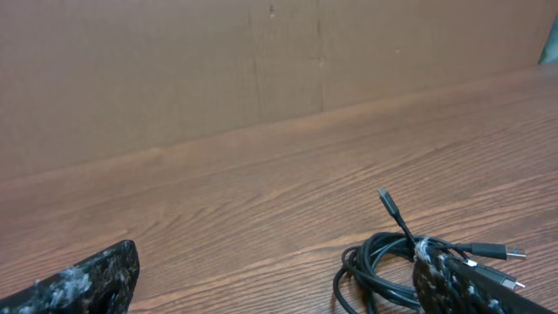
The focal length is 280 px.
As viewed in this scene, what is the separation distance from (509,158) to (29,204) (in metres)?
0.759

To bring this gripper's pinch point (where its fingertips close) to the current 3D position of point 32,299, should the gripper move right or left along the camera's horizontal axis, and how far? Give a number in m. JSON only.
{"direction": "left", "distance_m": 0.050}

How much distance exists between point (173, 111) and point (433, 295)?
1.883 feet

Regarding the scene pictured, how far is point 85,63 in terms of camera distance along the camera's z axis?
49.7 centimetres

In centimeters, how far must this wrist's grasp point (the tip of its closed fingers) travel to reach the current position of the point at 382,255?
21.8

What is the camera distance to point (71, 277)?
0.219 ft

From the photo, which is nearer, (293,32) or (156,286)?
(156,286)

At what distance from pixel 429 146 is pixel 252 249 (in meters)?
0.348

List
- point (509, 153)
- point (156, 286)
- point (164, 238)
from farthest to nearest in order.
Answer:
point (509, 153), point (164, 238), point (156, 286)

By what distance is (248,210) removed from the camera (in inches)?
15.07

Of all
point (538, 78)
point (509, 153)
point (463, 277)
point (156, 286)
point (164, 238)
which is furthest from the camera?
point (538, 78)

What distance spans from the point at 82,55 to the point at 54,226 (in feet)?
0.961

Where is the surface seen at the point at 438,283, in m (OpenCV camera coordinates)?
(0.046, 0.036, 0.081)

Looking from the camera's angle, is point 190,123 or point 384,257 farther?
point 190,123

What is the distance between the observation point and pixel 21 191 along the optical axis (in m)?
0.496

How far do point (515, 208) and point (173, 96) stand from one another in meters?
0.573

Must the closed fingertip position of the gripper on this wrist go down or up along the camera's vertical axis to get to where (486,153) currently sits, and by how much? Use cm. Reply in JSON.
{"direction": "up", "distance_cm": 3.9}

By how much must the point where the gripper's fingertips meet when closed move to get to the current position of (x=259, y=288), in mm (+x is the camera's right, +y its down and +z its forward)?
(-19, 95, 184)

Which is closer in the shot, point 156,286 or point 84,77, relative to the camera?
point 156,286

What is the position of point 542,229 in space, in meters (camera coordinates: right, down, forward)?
(0.283, 0.078, 0.302)

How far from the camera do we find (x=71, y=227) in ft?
1.287

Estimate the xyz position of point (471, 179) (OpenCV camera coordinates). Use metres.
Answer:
(0.266, 0.030, 0.390)

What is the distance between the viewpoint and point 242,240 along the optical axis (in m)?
0.337

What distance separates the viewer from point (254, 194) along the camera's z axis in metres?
0.413

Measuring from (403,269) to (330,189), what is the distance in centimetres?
15.0

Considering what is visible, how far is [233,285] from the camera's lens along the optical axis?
284 millimetres

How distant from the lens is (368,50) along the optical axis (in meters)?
0.640
